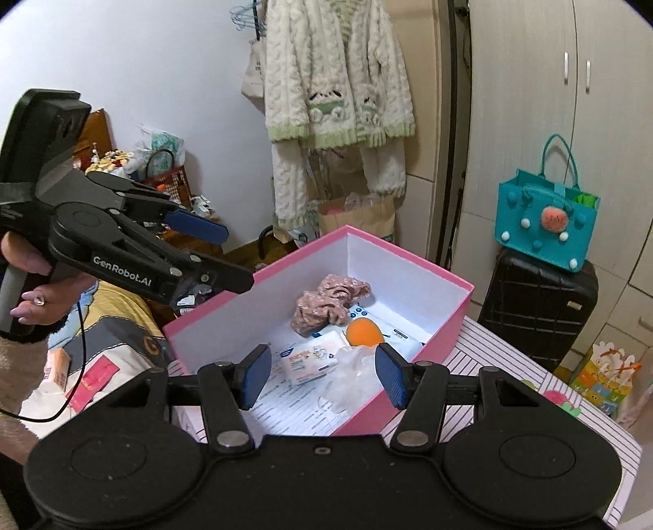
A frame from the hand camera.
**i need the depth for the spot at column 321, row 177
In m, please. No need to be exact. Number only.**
1.49

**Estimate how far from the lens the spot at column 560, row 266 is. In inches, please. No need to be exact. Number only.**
26

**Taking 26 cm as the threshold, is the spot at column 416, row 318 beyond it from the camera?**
yes

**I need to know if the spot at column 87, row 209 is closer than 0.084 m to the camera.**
no

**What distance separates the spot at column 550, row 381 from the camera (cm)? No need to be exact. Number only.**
30

